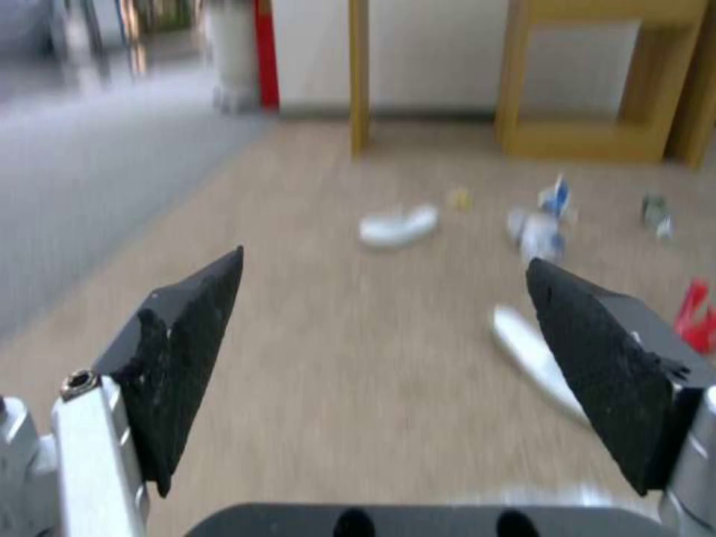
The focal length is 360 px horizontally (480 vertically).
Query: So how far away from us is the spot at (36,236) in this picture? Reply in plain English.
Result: The distance between the lens and the spot at (36,236) is 1074 mm.
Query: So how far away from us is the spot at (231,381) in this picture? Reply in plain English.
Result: The distance between the lens and the spot at (231,381) is 629 mm.
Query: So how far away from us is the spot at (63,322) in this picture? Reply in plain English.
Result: The distance between the lens and the spot at (63,322) is 764 mm.
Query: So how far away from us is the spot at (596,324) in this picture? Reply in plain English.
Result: The distance between the lens and the spot at (596,324) is 89 mm.
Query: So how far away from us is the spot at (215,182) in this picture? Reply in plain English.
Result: The distance between the lens and the spot at (215,182) is 1356 mm.
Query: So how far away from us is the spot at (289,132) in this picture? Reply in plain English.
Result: The distance between the lens and the spot at (289,132) is 1851 mm.
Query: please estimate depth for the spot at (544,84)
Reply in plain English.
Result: The z-distance from the camera to the spot at (544,84) is 1843 mm.
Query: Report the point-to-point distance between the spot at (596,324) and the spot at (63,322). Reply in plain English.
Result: Straight-line distance, the spot at (596,324) to the spot at (63,322): 958 mm.
